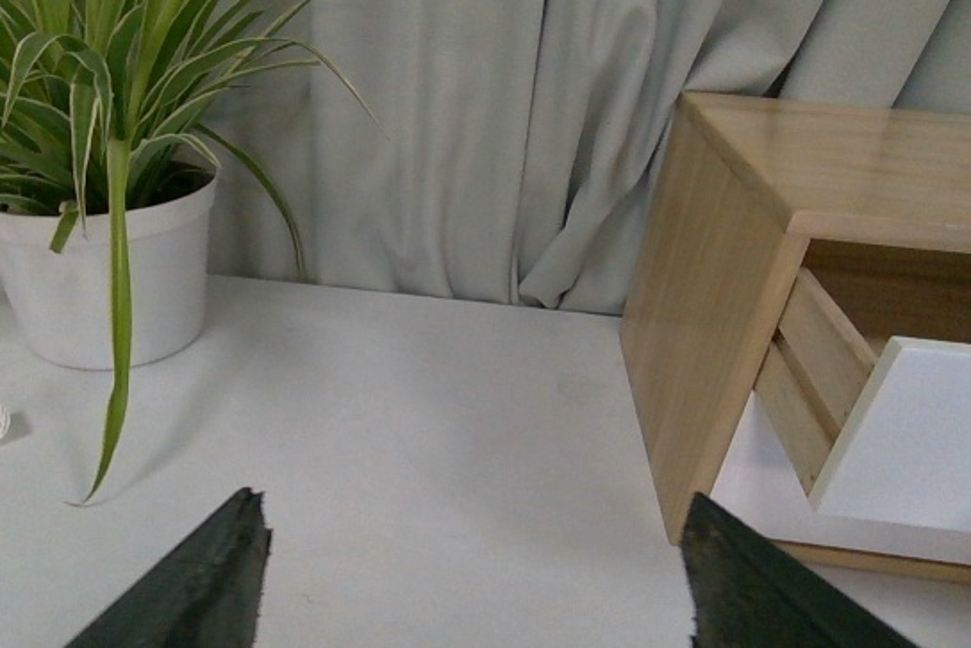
> The drawer at <918, 445>: nearer than 580 millimeters to the end effector's fingertips?
1. Yes
2. No
1
